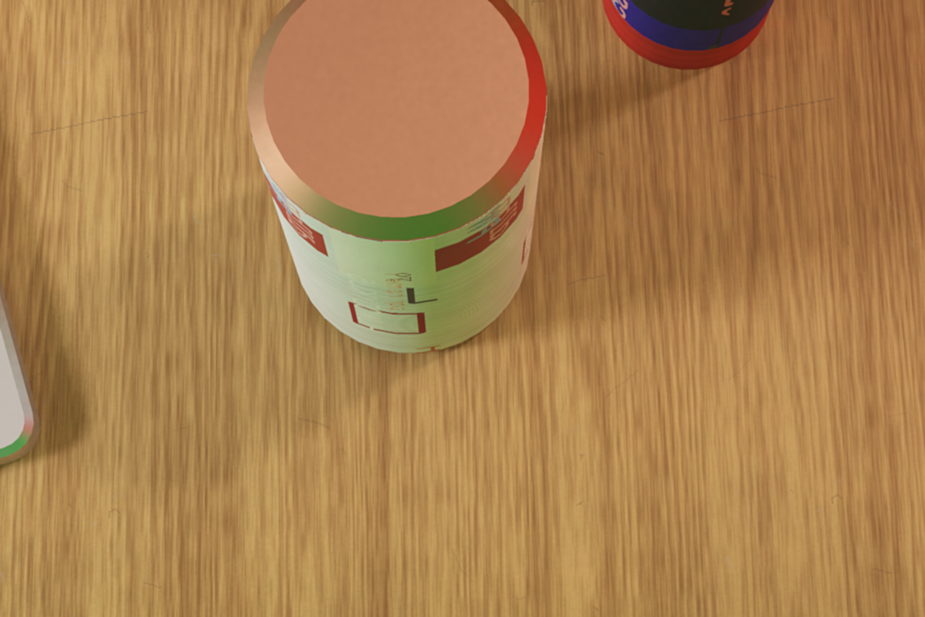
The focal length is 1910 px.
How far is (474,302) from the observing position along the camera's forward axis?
487mm

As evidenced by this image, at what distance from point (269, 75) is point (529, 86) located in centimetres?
5.7

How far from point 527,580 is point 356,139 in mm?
153

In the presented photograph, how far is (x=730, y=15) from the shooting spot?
51.0 centimetres

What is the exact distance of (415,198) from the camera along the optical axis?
1.348 feet

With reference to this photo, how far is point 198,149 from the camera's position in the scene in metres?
0.542

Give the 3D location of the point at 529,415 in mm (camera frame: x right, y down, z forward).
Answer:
(18, 29, 524)

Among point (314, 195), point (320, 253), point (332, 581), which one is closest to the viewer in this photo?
point (314, 195)

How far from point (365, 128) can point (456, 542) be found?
0.475 feet

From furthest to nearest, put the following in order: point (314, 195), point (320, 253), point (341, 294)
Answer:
point (341, 294) > point (320, 253) > point (314, 195)

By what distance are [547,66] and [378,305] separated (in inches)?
4.37

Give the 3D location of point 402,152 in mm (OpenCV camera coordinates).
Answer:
(-13, -34, 413)

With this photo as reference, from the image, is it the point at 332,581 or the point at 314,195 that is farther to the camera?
the point at 332,581

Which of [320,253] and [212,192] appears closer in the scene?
[320,253]

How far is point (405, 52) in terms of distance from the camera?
1.374ft

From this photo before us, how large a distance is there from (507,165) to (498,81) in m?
0.019

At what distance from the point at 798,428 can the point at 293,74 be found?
18.6cm

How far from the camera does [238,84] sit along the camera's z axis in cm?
54.7

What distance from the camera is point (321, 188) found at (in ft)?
1.350

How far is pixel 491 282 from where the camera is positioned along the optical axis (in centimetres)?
48.1

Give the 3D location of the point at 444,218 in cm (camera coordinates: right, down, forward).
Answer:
(-0.4, -1.9, 41.2)

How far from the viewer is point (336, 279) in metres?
0.462
